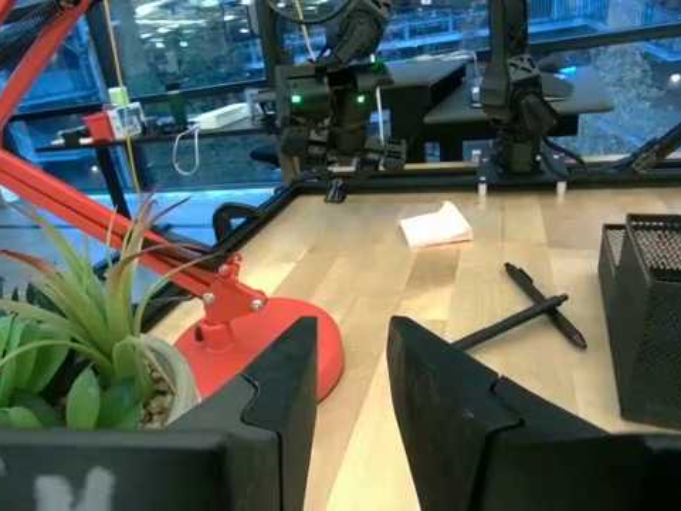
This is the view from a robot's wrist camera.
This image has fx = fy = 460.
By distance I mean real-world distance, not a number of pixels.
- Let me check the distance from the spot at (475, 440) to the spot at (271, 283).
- 482 millimetres
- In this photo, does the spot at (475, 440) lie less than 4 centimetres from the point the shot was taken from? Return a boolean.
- false
